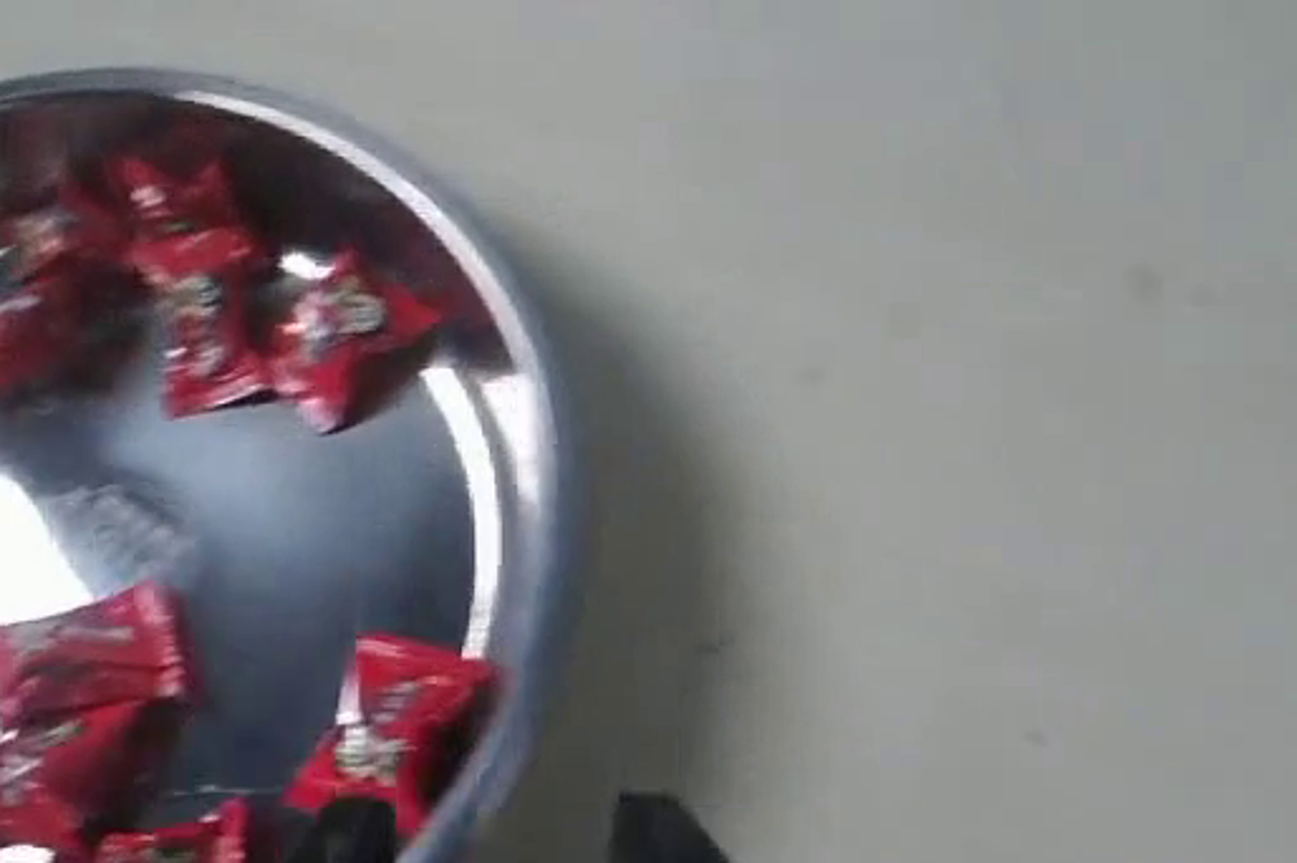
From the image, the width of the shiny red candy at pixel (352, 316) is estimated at 2.5 centimeters.
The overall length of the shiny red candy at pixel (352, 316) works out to 3.7 centimeters.
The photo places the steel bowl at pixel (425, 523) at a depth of 29.2 centimeters.
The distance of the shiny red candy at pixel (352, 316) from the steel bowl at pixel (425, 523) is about 5.3 centimeters.
